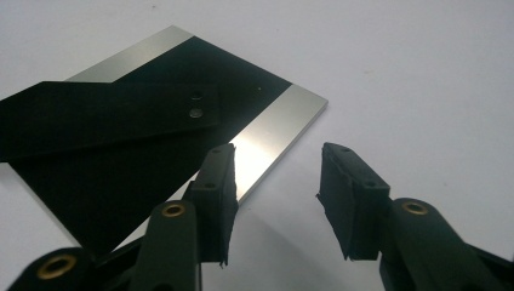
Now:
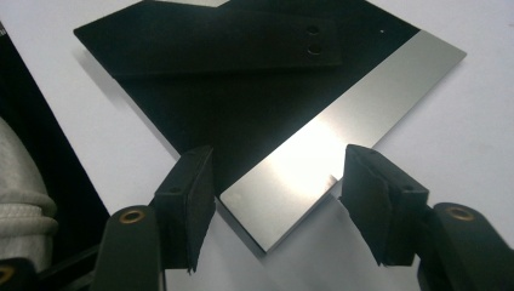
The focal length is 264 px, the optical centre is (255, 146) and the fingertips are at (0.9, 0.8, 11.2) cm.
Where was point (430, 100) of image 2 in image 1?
[301, 143]
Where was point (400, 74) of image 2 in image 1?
[273, 125]
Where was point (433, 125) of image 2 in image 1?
[302, 166]
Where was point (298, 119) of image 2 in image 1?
[180, 178]
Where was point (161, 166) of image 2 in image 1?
[47, 243]
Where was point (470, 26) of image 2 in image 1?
[335, 75]
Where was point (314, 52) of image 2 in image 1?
[196, 116]
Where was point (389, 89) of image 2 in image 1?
[265, 138]
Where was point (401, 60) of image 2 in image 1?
[274, 112]
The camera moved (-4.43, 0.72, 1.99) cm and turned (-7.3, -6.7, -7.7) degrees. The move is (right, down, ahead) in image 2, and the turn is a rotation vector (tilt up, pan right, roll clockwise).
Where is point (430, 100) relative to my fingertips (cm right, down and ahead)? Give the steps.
Same point in image 1: (301, 143)
Lens distortion: small
With the camera's turn undone = (301, 143) rotated by (7.3, 6.7, 7.7) degrees = (336, 117)
Disparity in x = 336 - 430 = -94 px
Pixels from centre = 336 - 255 = 81 px
Depth = (focal length * move right - pixels from centre * move ahead) / disparity = (264 * (-4.43) - 81 * 1.99) / (-94) = (-1169.52 - 161.19) / (-94) = -1330.71 / (-94) = 14.2 cm
Right of the camera: about 9.6 cm
Down from the camera: about -2.5 cm
Offset = (right, down, depth) - fingertips = (9.6, -2.5, 14.2) - (0.9, 0.8, 11.2) = (8.7, -3.3, 3.0) cm
If I closed now, would that point be between the fingertips? no
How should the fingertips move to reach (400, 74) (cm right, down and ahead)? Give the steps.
Same point in image 1: (273, 125)
Lens distortion: small
With the camera's turn undone = (273, 125) rotated by (7.3, 6.7, 7.7) degrees = (310, 95)
Disparity in x = 310 - 400 = -90 px
Pixels from centre = 310 - 255 = 55 px
Depth = (focal length * move right - pixels from centre * move ahead) / disparity = (264 * (-4.43) - 55 * 1.99) / (-90) = (-1169.52 - 109.45) / (-90) = -1278.97 / (-90) = 14.2 cm
Right of the camera = (x - centre x) * depth / focal length = (400 - 255) * 14.2 / 264 = 7.8 cm
Down from the camera = (y - centre y) * depth / focal length = (74 - 146) * 14.2 / 264 = -3.9 cm
Offset = (right, down, depth) - fingertips = (7.8, -3.9, 14.2) - (0.9, 0.8, 11.2) = (6.9, -4.7, 3.0) cm
If I closed now, would that point be between the fingertips? no
